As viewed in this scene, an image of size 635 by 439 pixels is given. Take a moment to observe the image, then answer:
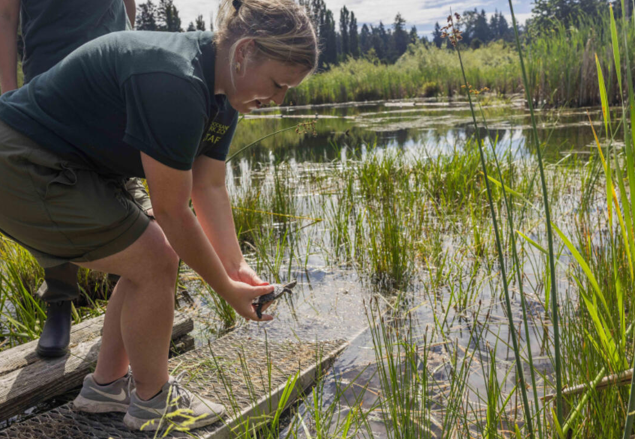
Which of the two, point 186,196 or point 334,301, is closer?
point 186,196

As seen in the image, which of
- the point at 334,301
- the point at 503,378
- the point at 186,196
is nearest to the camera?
the point at 186,196

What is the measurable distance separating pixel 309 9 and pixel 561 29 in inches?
352

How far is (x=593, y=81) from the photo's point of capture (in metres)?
9.72

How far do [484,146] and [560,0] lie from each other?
58242 millimetres

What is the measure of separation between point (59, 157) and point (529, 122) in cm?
872

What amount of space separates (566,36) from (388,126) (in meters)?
3.70

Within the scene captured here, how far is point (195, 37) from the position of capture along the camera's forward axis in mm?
1446

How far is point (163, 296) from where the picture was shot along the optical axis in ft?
5.08

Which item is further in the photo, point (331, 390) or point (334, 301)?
point (334, 301)

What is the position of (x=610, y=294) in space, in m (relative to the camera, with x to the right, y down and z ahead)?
(0.96, 0.25, 1.69)

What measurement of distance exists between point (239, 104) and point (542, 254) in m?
2.21

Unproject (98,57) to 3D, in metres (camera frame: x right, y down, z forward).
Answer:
(-0.59, -0.44, 1.42)

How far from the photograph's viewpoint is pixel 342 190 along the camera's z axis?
474 cm

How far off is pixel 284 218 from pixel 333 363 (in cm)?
218

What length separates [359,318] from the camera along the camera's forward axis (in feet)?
8.59

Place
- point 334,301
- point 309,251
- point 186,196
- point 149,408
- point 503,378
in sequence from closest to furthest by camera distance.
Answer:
point 186,196 → point 149,408 → point 503,378 → point 334,301 → point 309,251

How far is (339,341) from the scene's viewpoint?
90.0 inches

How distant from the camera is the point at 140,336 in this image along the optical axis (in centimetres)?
154

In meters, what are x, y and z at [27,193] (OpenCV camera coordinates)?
(-0.79, -0.07, 1.43)

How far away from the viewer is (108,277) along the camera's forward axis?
292 centimetres

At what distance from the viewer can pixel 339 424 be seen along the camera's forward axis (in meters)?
1.74

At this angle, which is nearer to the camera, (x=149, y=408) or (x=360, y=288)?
(x=149, y=408)
